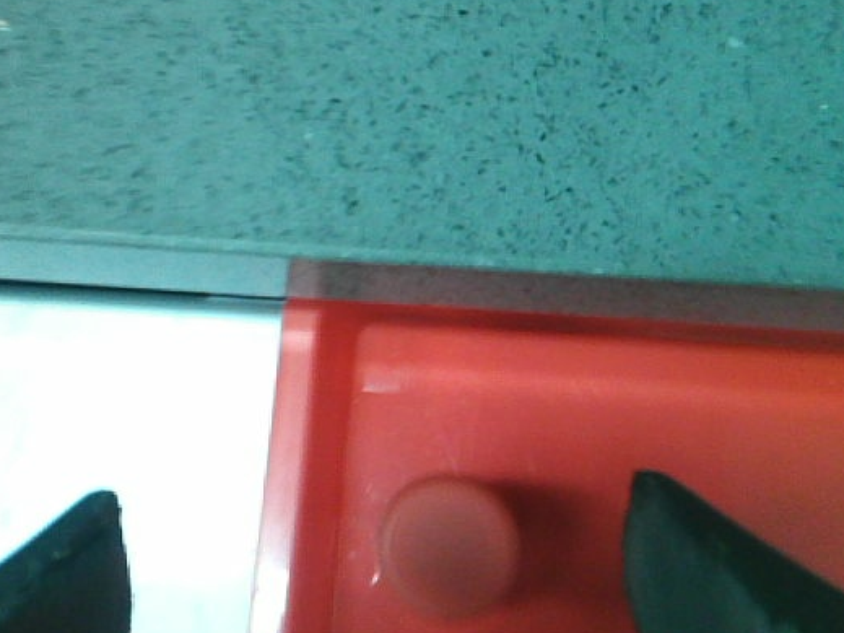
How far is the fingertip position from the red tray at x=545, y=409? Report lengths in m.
0.181 m.
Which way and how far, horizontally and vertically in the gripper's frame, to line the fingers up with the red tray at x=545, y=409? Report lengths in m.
Right: 0.062 m and down: 0.059 m.
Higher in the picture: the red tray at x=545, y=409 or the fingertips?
The red tray at x=545, y=409.
